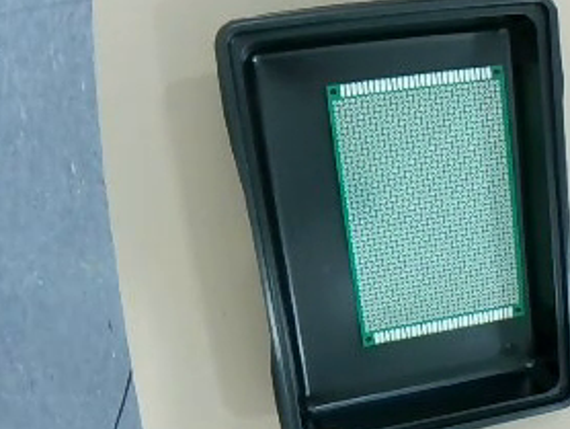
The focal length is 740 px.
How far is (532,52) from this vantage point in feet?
0.96

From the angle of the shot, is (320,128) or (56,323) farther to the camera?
(56,323)

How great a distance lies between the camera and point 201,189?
0.32 m

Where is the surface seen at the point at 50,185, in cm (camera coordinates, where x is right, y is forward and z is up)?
(-38.7, 117.9, 5.2)

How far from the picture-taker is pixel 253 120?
29.7cm

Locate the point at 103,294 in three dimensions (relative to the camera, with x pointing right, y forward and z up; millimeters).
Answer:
(-308, 1219, -129)

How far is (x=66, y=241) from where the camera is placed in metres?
1.20

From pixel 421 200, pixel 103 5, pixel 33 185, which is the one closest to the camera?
pixel 103 5

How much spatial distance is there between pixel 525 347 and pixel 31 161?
1.00 meters

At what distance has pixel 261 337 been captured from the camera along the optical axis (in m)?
0.33

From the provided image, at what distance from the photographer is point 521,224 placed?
12.94 inches

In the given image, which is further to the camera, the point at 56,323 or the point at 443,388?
the point at 56,323

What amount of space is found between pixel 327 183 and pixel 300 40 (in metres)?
0.07

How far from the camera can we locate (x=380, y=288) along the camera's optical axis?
1.085ft

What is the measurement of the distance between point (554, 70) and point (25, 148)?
1.03m

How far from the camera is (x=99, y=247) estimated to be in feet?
3.94

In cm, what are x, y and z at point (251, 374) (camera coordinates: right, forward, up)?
(-1.7, 33.6, -7.3)

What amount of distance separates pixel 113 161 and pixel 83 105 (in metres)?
0.89

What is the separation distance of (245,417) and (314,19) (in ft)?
0.60

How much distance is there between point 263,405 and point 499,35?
201mm

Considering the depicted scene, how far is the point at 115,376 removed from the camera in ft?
4.09

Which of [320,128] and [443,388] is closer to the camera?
[320,128]

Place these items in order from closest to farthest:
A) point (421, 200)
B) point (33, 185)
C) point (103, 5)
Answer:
1. point (103, 5)
2. point (421, 200)
3. point (33, 185)
